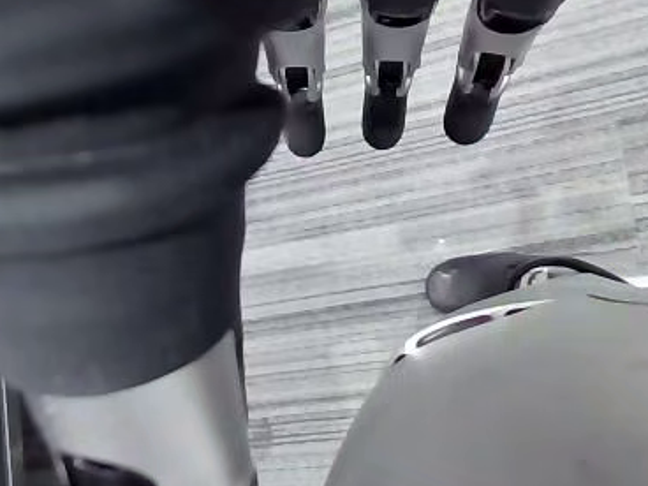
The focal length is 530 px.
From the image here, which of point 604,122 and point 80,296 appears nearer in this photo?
point 80,296

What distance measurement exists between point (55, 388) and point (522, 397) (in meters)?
0.096

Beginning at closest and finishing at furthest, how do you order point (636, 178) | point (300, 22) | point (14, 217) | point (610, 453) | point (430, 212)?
point (14, 217), point (610, 453), point (300, 22), point (636, 178), point (430, 212)

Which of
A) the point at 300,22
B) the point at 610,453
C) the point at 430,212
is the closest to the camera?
the point at 610,453

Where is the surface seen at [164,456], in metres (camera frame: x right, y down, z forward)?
(-0.022, 0.029, 0.075)

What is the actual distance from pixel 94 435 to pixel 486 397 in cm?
8.7

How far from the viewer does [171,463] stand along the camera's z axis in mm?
76

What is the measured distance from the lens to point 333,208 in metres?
0.642

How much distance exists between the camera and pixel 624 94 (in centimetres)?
52.9

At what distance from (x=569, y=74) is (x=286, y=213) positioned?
359 mm

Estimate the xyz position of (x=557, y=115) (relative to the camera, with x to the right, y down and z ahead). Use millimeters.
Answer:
(248, -137, 552)

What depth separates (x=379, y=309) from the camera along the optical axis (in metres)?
0.613

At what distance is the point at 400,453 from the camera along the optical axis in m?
0.115

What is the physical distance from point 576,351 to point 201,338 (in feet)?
0.336

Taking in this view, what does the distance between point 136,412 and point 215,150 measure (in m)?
0.036

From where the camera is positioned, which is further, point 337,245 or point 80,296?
point 337,245

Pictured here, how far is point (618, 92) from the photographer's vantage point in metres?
0.531

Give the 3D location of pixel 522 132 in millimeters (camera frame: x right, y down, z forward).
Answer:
(215, -120, 565)

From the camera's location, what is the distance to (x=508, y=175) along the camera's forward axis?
1.863 feet

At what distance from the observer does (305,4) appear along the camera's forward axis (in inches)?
2.58

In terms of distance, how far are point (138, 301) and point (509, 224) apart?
54.9 cm

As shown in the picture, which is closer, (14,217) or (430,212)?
(14,217)

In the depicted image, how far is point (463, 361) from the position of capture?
142mm
